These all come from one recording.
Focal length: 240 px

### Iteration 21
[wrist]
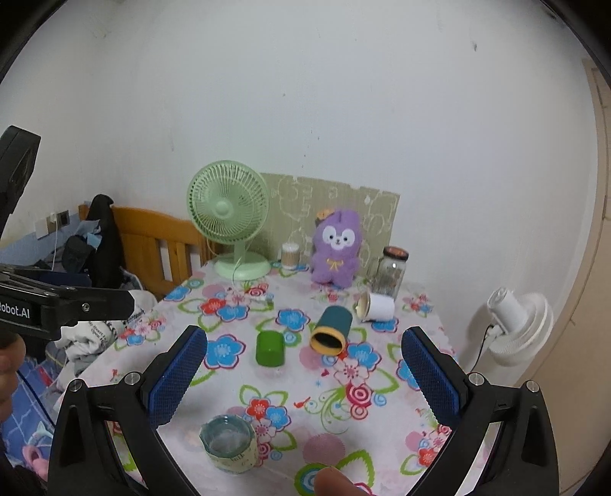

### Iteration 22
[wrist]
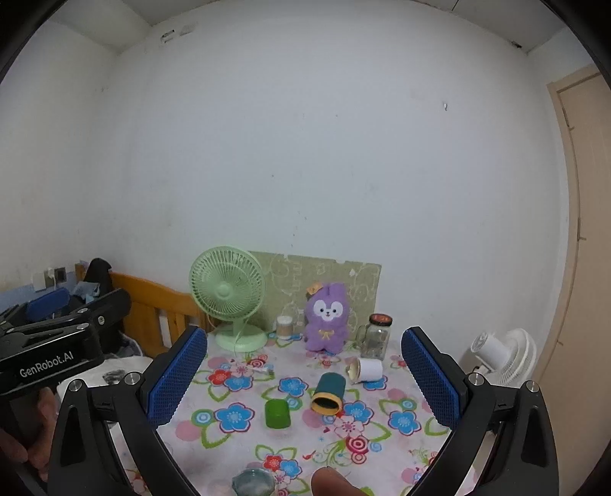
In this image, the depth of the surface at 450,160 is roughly 0.67 m.
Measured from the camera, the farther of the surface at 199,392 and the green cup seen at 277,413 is the surface at 199,392.
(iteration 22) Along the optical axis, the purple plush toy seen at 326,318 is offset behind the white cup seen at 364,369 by 0.17 m.
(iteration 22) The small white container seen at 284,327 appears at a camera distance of 0.77 m.
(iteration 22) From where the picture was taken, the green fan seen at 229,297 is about 0.59 m away.
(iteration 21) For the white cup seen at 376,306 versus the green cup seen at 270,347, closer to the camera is the green cup.
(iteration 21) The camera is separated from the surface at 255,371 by 0.37 m.
